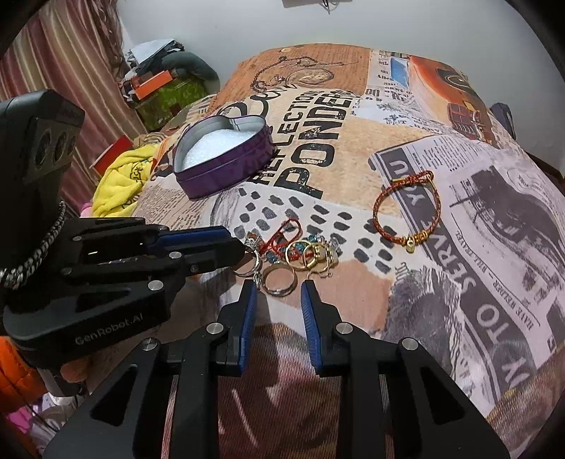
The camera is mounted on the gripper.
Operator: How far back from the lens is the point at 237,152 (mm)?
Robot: 173 mm
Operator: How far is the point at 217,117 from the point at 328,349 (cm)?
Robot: 24.6 cm
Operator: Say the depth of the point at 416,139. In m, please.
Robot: 0.160 m
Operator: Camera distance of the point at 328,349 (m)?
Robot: 0.070 m
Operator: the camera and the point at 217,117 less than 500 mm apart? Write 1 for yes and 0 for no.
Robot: 1
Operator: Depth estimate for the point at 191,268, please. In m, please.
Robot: 0.111 m
